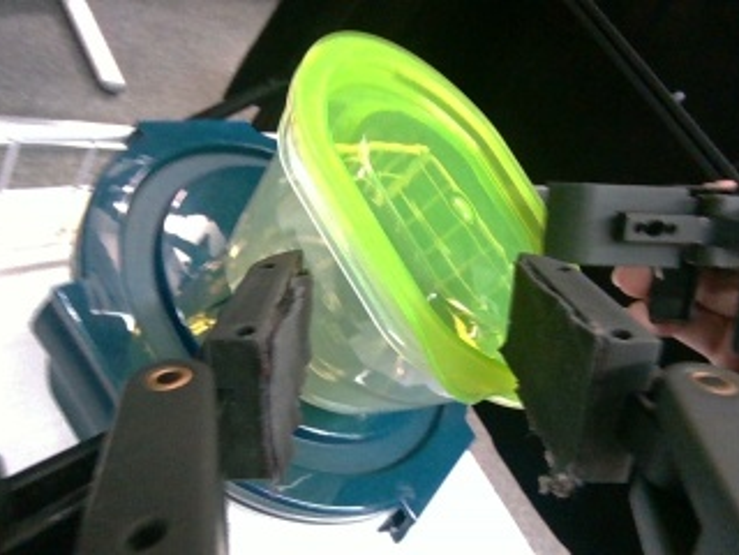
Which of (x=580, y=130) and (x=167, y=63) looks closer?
(x=580, y=130)

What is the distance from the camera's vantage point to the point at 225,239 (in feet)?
0.558

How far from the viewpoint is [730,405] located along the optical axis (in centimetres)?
6.1

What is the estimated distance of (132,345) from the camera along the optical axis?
0.425 ft

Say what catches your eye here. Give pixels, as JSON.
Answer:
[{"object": "green-lidded container", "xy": [391, 232]}]

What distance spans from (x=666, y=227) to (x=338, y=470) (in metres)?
0.127

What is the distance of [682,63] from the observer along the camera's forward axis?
0.931 metres

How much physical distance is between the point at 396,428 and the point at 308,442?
0.035 metres

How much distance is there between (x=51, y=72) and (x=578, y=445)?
65.05 inches

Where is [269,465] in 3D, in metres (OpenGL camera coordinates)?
(-0.016, -0.029, -0.077)

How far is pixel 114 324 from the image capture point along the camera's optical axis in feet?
0.423

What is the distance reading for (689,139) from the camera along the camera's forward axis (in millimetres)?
940

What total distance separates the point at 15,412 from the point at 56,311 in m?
0.256

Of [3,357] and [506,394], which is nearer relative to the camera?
[506,394]

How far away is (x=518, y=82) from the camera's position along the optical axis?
110.7 cm

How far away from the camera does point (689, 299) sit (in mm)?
181

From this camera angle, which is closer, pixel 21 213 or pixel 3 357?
pixel 3 357

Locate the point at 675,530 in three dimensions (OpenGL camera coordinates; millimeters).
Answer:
(39, -32, -64)
